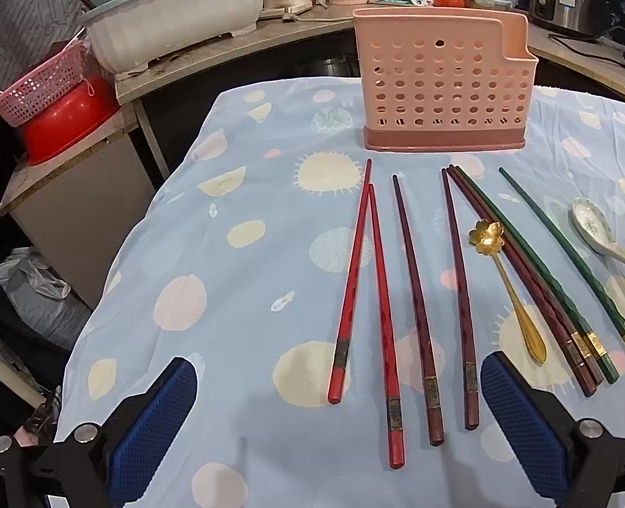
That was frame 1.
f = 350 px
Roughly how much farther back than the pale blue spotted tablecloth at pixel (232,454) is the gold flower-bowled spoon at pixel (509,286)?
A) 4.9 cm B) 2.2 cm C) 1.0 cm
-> A) 4.9 cm
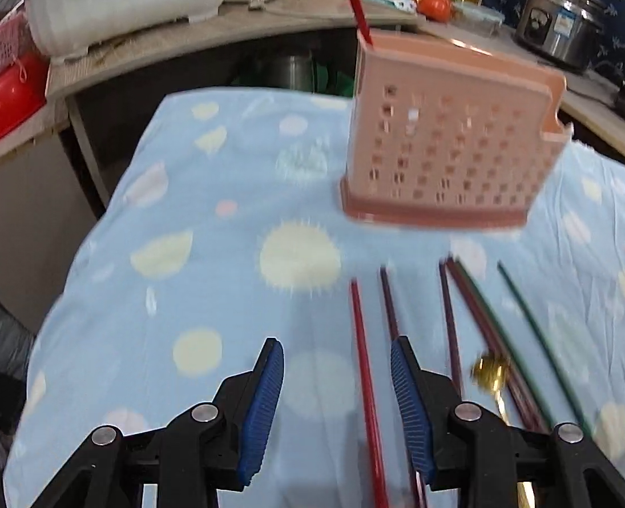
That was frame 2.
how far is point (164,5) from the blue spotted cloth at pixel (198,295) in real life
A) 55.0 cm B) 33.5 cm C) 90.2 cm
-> A) 55.0 cm
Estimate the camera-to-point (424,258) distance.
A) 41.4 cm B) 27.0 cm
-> B) 27.0 cm
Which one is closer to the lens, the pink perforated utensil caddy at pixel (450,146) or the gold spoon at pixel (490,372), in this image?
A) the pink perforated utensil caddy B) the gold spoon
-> B) the gold spoon
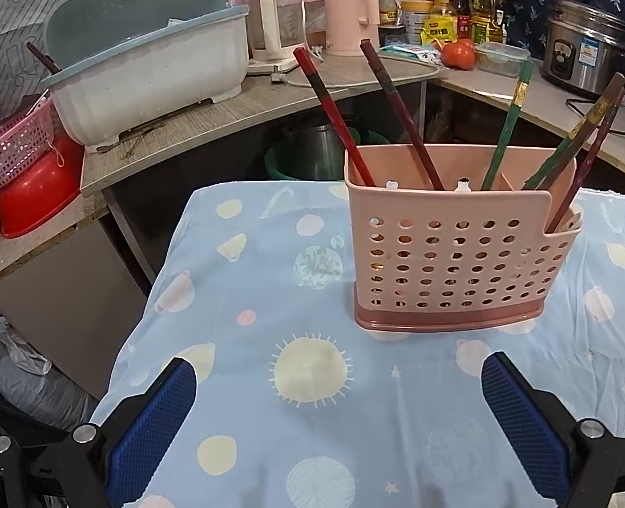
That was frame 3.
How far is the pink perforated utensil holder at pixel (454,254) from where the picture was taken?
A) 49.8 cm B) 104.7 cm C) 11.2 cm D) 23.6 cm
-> D) 23.6 cm
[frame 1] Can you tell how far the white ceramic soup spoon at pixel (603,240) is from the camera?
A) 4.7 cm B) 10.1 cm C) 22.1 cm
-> C) 22.1 cm
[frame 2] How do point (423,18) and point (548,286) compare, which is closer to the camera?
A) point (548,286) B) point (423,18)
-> A) point (548,286)
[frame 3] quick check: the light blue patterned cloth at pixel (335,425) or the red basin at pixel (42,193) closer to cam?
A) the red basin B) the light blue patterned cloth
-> B) the light blue patterned cloth
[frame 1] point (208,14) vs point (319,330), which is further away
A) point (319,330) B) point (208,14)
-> B) point (208,14)
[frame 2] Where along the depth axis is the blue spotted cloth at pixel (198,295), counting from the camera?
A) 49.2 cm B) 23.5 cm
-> B) 23.5 cm
